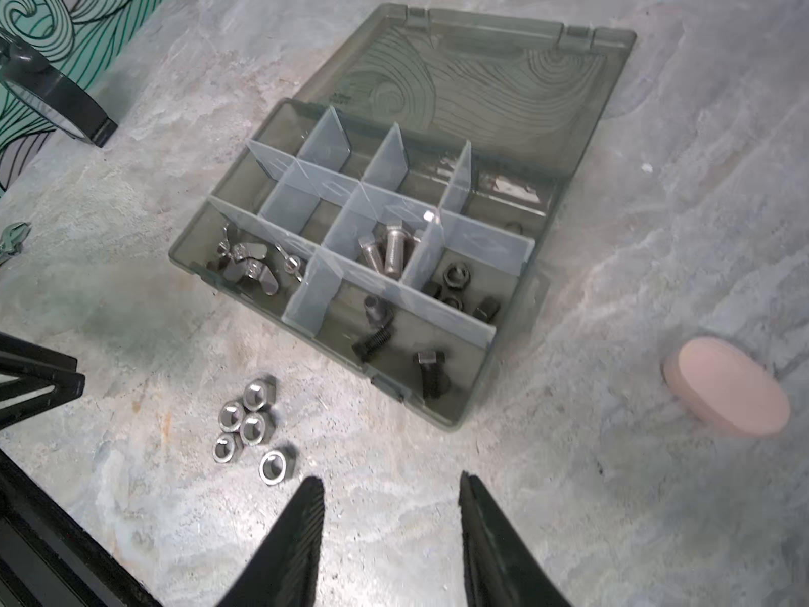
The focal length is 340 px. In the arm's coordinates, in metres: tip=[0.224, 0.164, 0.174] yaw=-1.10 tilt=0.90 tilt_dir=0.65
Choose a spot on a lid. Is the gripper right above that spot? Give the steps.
Lid: at (507, 83)
Spot straight below the gripper: (434, 471)
Offset right in the image ≈ 0.099 m
Offset up in the image ≈ 0.349 m
Image right, in the arm's axes = (cos(yaw), sin(yaw)) = (cos(-1.10), sin(-1.10)) = (0.454, -0.891)
Image up, in the arm's axes = (-sin(yaw), cos(yaw)) = (0.891, 0.454)
Move = offset right × image right + offset up × image up = 0.099 × (0.454, -0.891) + 0.349 × (0.891, 0.454) = (0.356, 0.070) m
Target = tip + move = (0.224, 0.164) + (0.356, 0.070) = (0.580, 0.234) m
Distance to move = √(0.356² + 0.070²) = 0.363 m
Lined up (within 0.02 m)? 0.363 ≥ 0.02, so no
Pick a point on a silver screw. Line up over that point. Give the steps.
Silver screw: at (399, 232)
Spot straight below the gripper: (434, 471)
Offset right in the image ≈ -0.018 m
Offset up in the image ≈ 0.179 m
Image right, in the arm's axes = (cos(yaw), sin(yaw)) = (cos(-1.10), sin(-1.10)) = (0.454, -0.891)
Image up, in the arm's axes = (-sin(yaw), cos(yaw)) = (0.891, 0.454)
Move = offset right × image right + offset up × image up = -0.018 × (0.454, -0.891) + 0.179 × (0.891, 0.454) = (0.151, 0.097) m
Target = tip + move = (0.224, 0.164) + (0.151, 0.097) = (0.375, 0.261) m
Distance to move = √(0.151² + 0.097²) = 0.179 m
Lined up already (within 0.02 m)? 0.179 ≥ 0.02, so no
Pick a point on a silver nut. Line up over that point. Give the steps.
Silver nut: at (258, 422)
Spot straight below the gripper: (434, 471)
Offset right in the image ≈ -0.145 m
Offset up in the image ≈ 0.035 m
Image right, in the arm's axes = (cos(yaw), sin(yaw)) = (cos(-1.10), sin(-1.10)) = (0.454, -0.891)
Image up, in the arm's axes = (-sin(yaw), cos(yaw)) = (0.891, 0.454)
Move = offset right × image right + offset up × image up = -0.145 × (0.454, -0.891) + 0.035 × (0.891, 0.454) = (-0.035, 0.145) m
Target = tip + move = (0.224, 0.164) + (-0.035, 0.145) = (0.189, 0.309) m
Distance to move = √((-0.035)² + 0.145²) = 0.149 m
Lined up already (within 0.02 m)? 0.149 ≥ 0.02, so no
